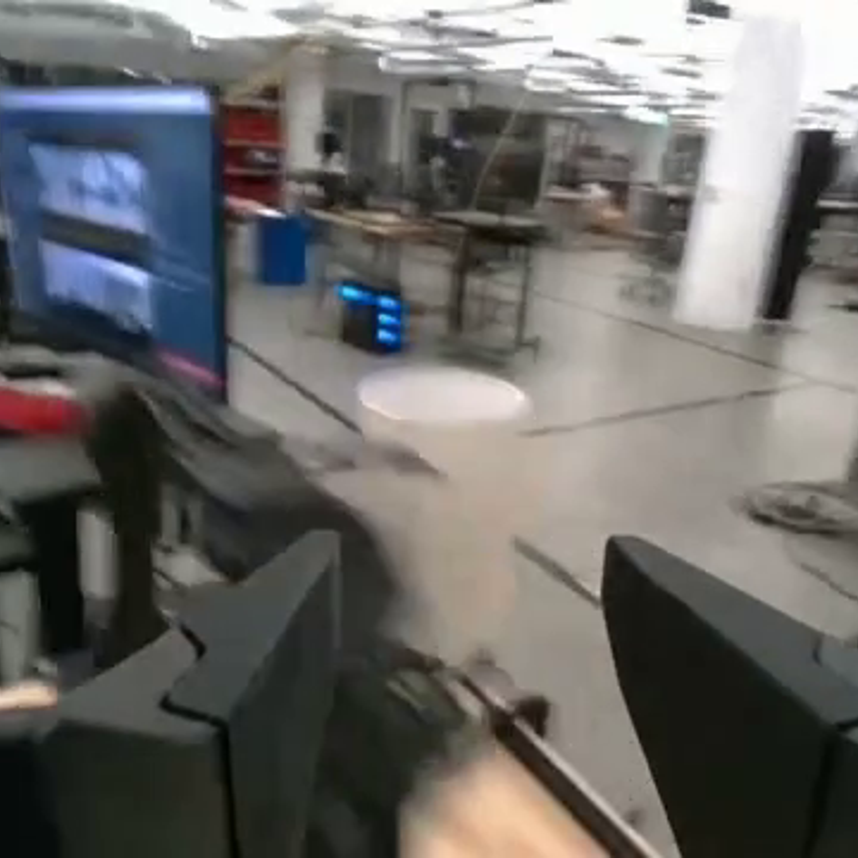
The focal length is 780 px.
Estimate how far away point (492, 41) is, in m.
5.606
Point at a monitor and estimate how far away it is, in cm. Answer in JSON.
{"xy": [110, 194], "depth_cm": 114.5}
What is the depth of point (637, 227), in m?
6.130
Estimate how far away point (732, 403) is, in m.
4.977
